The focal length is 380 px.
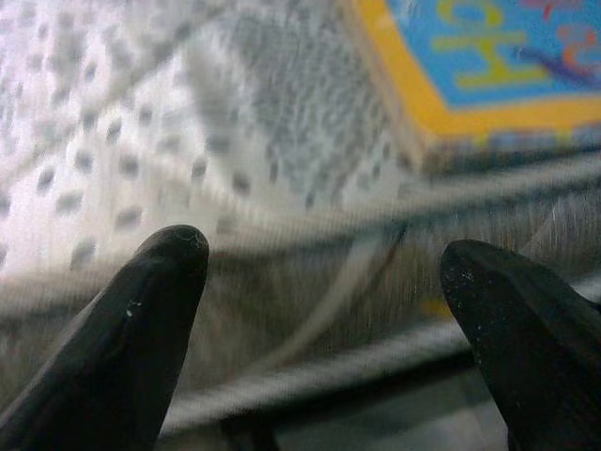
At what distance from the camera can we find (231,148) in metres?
0.131

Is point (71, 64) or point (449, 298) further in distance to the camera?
point (71, 64)

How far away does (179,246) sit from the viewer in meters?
0.085

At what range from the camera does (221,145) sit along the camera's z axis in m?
0.132

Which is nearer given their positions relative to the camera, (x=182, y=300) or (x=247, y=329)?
(x=182, y=300)

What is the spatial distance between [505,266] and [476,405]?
533 millimetres

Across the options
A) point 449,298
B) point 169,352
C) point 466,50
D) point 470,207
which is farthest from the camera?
point 466,50

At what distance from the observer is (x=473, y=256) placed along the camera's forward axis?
0.283 ft

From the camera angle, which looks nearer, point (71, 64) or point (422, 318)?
point (422, 318)

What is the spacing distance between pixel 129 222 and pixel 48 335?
37 millimetres

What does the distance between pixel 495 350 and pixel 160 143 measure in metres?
0.118

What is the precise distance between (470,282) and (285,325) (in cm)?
5.4

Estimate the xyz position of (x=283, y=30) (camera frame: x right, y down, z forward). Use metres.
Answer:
(-0.009, -0.086, 0.168)

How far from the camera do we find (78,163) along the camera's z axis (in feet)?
0.424

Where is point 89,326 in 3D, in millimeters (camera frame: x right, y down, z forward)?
(-34, 16, 60)

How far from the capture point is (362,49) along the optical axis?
157mm

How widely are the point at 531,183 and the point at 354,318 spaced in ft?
0.231

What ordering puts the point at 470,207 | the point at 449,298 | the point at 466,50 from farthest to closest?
the point at 466,50, the point at 470,207, the point at 449,298

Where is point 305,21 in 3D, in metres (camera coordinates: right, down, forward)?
(0.001, -0.091, 0.171)

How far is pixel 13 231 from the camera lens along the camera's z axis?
11.4cm

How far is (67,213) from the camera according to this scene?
11.8cm

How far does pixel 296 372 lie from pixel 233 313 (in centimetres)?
3.6

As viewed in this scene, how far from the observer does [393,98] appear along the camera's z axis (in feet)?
0.461
